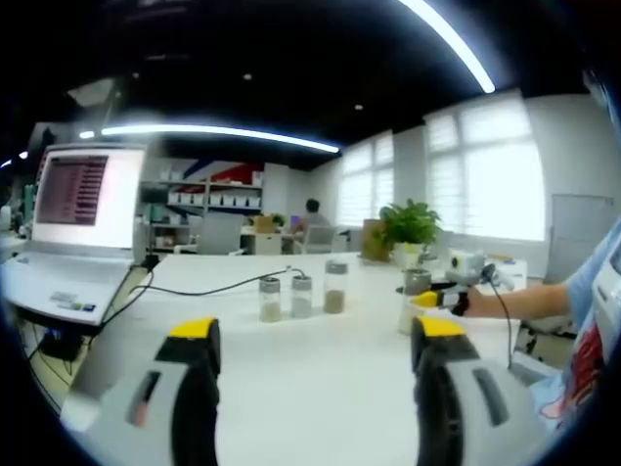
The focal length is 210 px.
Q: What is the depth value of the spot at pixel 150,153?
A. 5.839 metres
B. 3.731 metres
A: B
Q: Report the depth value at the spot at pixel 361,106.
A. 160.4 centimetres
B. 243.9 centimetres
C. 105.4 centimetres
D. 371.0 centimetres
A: B
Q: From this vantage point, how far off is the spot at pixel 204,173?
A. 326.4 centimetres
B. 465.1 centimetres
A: B
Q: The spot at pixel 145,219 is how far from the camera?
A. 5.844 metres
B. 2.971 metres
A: B
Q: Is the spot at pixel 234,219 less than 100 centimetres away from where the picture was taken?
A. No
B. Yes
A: A
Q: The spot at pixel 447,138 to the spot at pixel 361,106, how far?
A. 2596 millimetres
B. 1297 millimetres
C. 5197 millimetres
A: B
